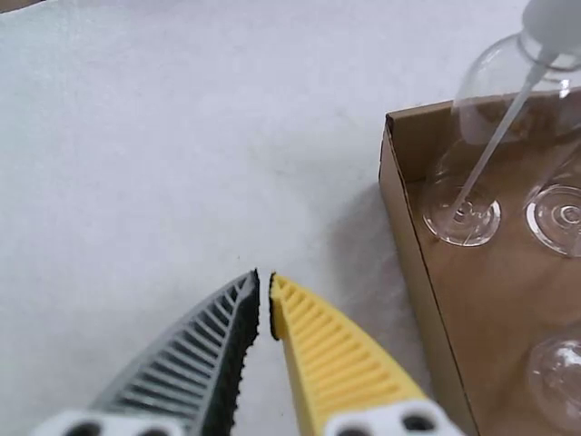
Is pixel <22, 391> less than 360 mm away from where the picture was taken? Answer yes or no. yes
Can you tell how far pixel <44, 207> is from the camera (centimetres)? 20.6 cm from the camera.
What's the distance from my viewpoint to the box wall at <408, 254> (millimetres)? Close to 159 mm.
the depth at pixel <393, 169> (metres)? Depth: 0.160 m.
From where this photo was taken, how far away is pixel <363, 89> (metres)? It's roughly 0.221 m from the lens.
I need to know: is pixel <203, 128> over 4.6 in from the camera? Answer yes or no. yes
